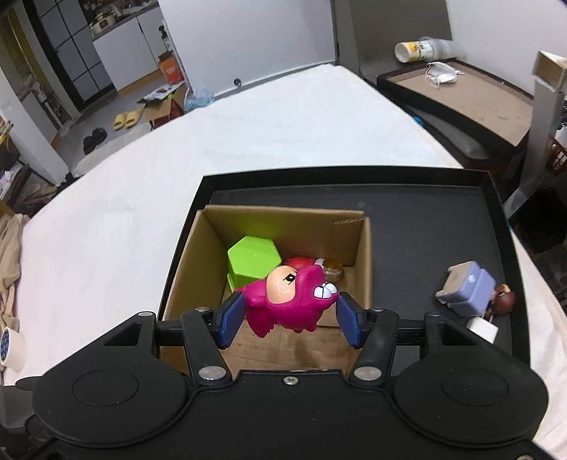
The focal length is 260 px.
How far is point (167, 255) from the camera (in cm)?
33.5
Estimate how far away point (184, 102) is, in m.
1.177
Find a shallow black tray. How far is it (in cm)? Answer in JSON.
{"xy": [425, 184], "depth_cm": 31.6}
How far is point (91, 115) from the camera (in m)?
1.938
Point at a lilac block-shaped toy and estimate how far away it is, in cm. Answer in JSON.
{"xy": [468, 288], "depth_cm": 20.5}
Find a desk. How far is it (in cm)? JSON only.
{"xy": [106, 226], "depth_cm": 39.2}
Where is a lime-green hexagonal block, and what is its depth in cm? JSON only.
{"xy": [253, 264], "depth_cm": 23.2}
